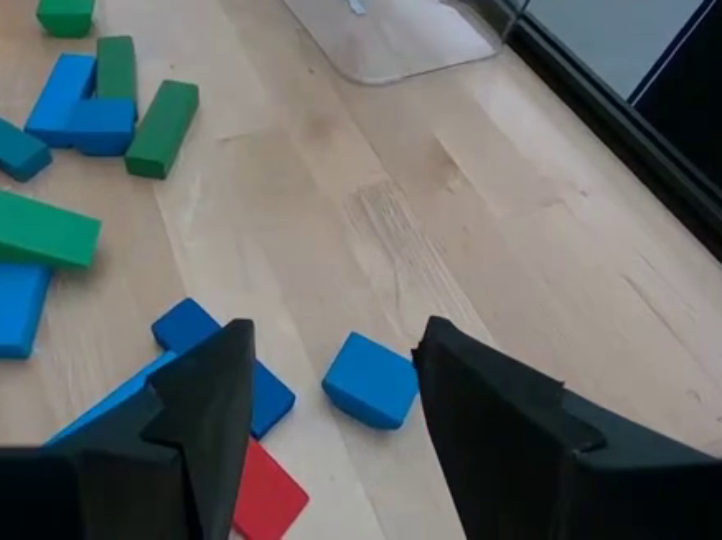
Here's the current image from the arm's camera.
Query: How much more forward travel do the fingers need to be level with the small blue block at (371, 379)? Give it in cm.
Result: approximately 10.4 cm
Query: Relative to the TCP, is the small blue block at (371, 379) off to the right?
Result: yep
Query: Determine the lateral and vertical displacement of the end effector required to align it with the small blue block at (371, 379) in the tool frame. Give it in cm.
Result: 2.5 cm to the right, 8.1 cm down
